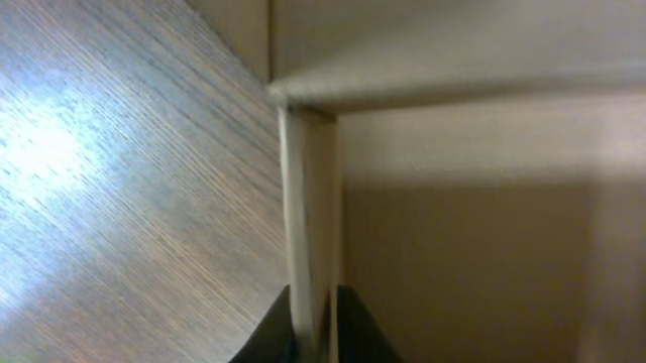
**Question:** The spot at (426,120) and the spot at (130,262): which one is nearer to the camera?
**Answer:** spot at (426,120)

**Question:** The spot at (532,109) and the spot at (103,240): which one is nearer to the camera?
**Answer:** spot at (532,109)

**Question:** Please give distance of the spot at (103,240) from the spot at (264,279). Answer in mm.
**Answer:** 97

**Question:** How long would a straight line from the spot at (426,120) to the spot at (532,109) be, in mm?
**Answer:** 47

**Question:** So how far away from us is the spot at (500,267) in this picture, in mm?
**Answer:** 163

